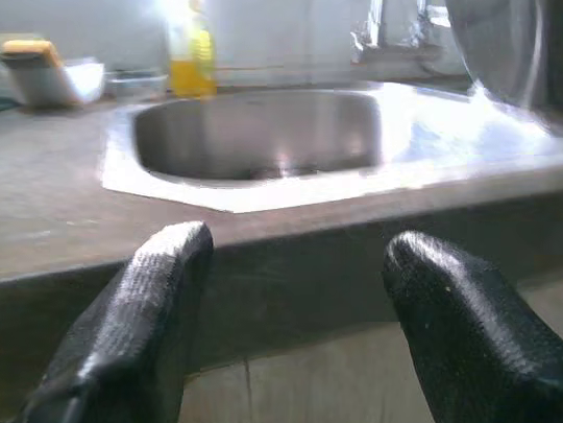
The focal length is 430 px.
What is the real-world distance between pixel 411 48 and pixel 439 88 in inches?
3.85

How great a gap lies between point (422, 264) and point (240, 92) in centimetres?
66.2

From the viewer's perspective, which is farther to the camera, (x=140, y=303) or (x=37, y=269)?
(x=37, y=269)

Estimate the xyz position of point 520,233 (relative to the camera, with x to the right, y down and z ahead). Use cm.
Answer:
(15.7, 1.4, 28.3)

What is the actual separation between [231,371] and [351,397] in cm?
10.7

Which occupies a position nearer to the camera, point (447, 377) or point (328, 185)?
point (447, 377)

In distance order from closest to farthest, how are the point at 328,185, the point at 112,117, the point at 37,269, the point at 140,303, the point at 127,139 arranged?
the point at 140,303
the point at 37,269
the point at 328,185
the point at 127,139
the point at 112,117

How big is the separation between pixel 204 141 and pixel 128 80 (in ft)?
0.472

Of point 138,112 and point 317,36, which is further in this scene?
point 317,36

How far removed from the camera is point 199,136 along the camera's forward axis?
2.191 ft

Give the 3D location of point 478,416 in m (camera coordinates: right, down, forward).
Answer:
(0.030, 0.031, 0.066)

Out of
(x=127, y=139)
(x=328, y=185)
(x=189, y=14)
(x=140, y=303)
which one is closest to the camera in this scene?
(x=140, y=303)

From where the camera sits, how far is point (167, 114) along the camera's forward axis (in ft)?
2.028

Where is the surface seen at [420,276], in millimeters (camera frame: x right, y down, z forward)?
(28, 13, 87)

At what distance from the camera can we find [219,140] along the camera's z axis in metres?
0.691

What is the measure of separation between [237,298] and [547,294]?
26.5 cm

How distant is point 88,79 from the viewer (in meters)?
0.567

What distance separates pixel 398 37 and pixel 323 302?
0.700 m

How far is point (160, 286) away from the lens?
69 mm

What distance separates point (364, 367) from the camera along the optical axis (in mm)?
315

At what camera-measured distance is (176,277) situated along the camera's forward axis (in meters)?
0.073

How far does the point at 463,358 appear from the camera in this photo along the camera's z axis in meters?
0.070

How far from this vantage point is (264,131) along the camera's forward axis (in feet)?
2.363
